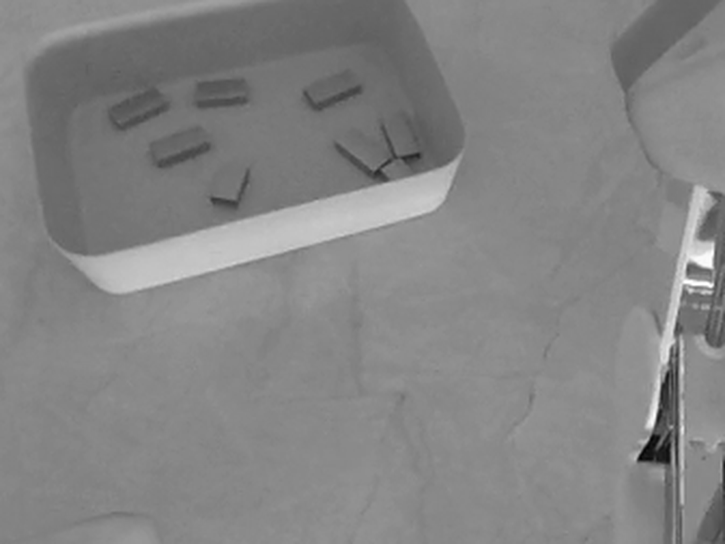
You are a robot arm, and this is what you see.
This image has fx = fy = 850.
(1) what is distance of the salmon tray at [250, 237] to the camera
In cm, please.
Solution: Approx. 36.6 cm.
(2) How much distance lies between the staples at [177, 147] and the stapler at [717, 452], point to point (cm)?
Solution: Approx. 32.6 cm.
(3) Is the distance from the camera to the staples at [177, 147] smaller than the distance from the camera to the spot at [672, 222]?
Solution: No.
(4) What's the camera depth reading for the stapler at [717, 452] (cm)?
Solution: Approx. 14.1 cm.
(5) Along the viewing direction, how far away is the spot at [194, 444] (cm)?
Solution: Approx. 35.0 cm.
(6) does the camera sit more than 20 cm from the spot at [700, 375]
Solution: No.
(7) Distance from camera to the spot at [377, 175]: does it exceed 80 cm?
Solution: No.
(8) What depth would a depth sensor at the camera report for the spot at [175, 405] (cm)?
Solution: Approx. 35.8 cm.
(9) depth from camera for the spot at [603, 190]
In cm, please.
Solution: Approx. 40.8 cm.
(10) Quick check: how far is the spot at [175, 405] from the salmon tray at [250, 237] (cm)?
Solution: Approx. 7.5 cm.
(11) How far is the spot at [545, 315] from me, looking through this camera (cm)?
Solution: Approx. 37.5 cm.
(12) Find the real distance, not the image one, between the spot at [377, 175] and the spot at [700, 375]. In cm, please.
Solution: Approx. 28.3 cm.
